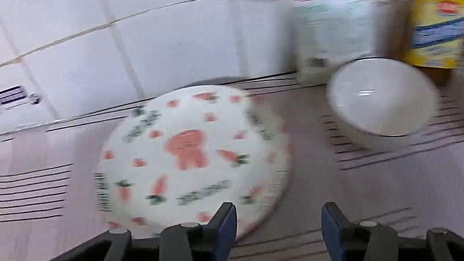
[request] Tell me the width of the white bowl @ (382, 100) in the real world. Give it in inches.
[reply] Approx. 4.4 inches.
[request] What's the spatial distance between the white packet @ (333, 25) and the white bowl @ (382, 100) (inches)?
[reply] Approx. 4.3 inches.
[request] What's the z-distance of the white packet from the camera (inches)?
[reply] Approx. 14.6 inches.
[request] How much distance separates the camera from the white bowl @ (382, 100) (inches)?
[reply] Approx. 15.1 inches.
